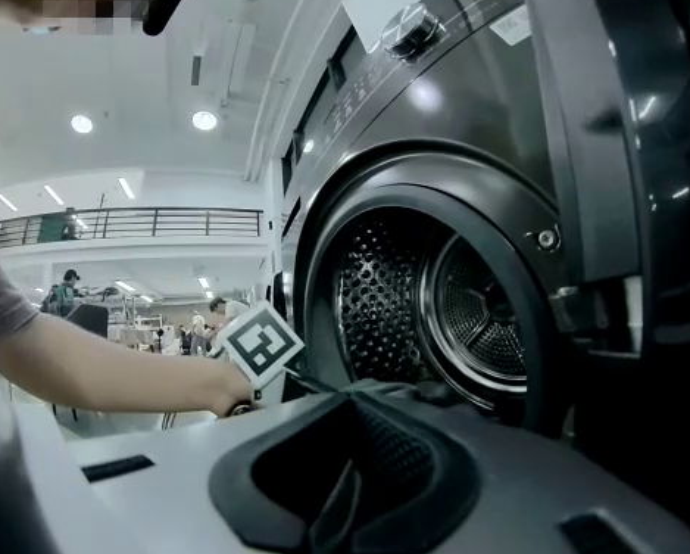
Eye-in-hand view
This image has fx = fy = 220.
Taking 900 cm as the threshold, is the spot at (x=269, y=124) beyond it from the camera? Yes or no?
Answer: no
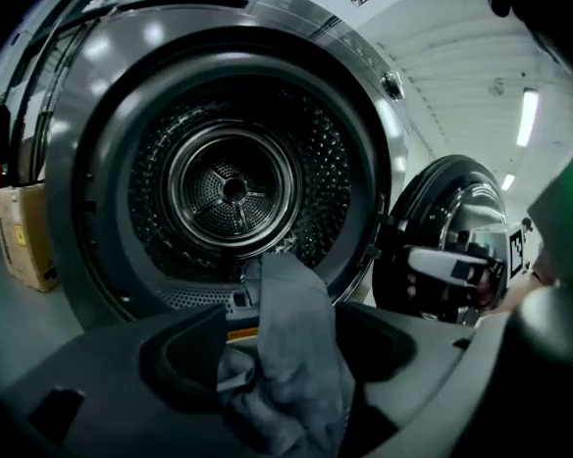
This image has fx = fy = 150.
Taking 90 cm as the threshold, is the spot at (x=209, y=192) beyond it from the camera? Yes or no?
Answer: no
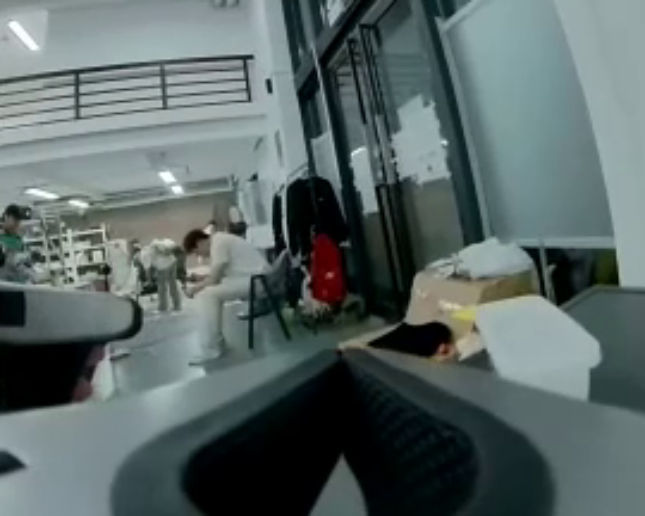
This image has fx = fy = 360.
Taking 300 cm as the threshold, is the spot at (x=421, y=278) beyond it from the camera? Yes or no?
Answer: no
